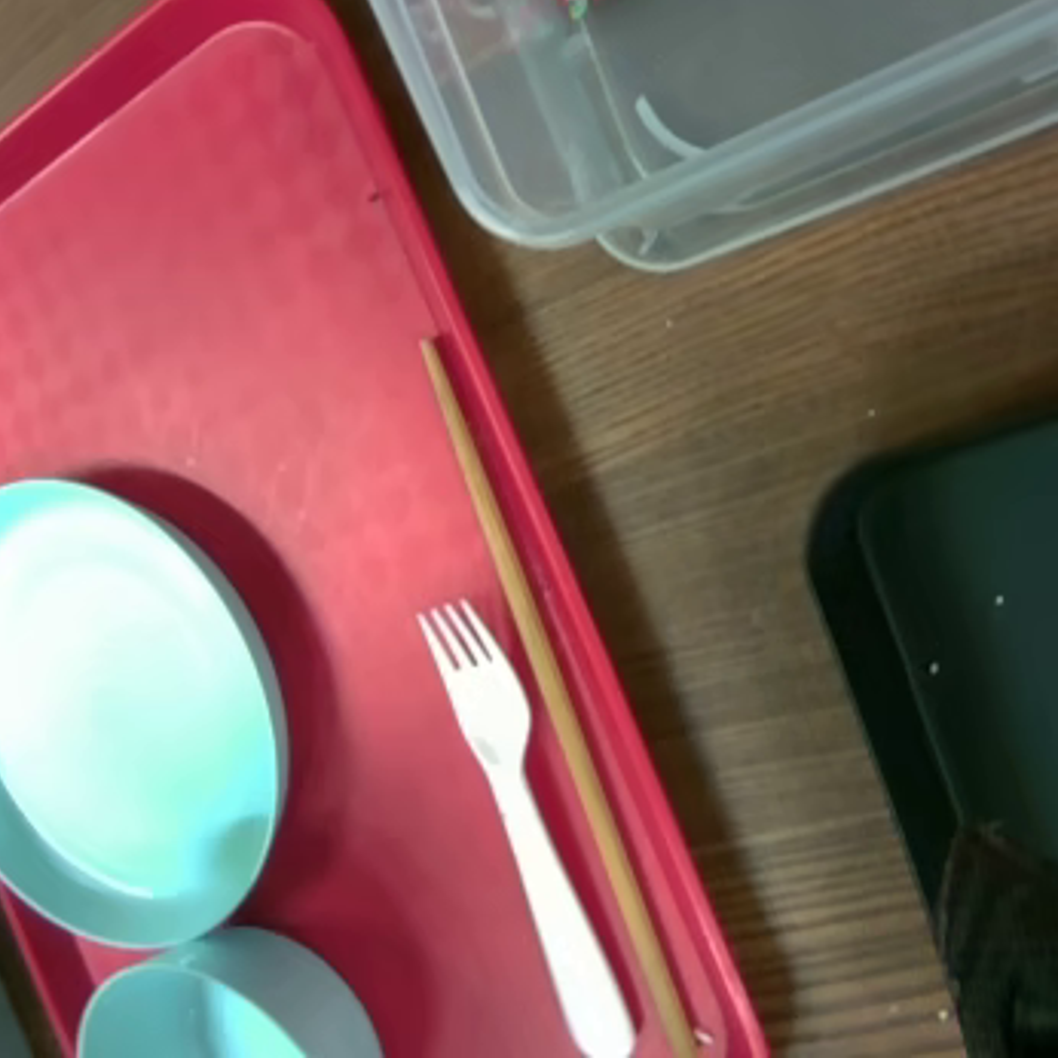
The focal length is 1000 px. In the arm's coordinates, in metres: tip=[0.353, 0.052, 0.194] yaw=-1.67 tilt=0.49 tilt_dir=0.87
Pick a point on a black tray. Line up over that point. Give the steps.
Black tray: pixel (1053, 554)
Going straight down, the gripper lands at: (756, 525)
Error right in the image ≈ 0.073 m
Error up in the image ≈ -0.002 m
Image right, in the arm's axes = (cos(yaw), sin(yaw)) = (cos(-1.67), sin(-1.67)) = (-0.099, -0.995)
Image up, in the arm's axes = (-sin(yaw), cos(yaw)) = (0.995, -0.099)
Move = error right × image right + error up × image up = 0.073 × (-0.099, -0.995) + (-0.002) × (0.995, -0.099) = (-0.009, -0.072) m
Target = tip + move = (0.353, 0.052) + (-0.009, -0.072) = (0.344, -0.020) m
Length of the move = √((-0.009)² + (-0.072)²) = 0.073 m
Lined up to begin with (within 0.02 m)? 0.073 ≥ 0.02, so no
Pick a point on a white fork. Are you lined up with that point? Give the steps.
White fork: pixel (481, 680)
Going straight down, the gripper lands at: (756, 525)
Error right in the image ≈ -0.081 m
Error up in the image ≈ -0.055 m
Image right, in the arm's axes = (cos(yaw), sin(yaw)) = (cos(-1.67), sin(-1.67)) = (-0.099, -0.995)
Image up, in the arm's axes = (-sin(yaw), cos(yaw)) = (0.995, -0.099)
Move = error right × image right + error up × image up = -0.081 × (-0.099, -0.995) + (-0.055) × (0.995, -0.099) = (-0.047, 0.086) m
Target = tip + move = (0.353, 0.052) + (-0.047, 0.086) = (0.306, 0.138) m
Length of the move = √((-0.047)² + 0.086²) = 0.098 m
Lined up (within 0.02 m)? 0.098 ≥ 0.02, so no
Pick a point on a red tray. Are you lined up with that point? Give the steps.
Red tray: pixel (136, 319)
Going straight down, the gripper lands at: (756, 525)
Error right in the image ≈ -0.219 m
Error up in the image ≈ 0.059 m
Image right, in the arm's axes = (cos(yaw), sin(yaw)) = (cos(-1.67), sin(-1.67)) = (-0.099, -0.995)
Image up, in the arm's axes = (-sin(yaw), cos(yaw)) = (0.995, -0.099)
Move = error right × image right + error up × image up = -0.219 × (-0.099, -0.995) + 0.059 × (0.995, -0.099) = (0.080, 0.212) m
Target = tip + move = (0.353, 0.052) + (0.080, 0.212) = (0.433, 0.264) m
Length of the move = √(0.080² + 0.212²) = 0.227 m
Lined up (within 0.02 m)? 0.227 ≥ 0.02, so no
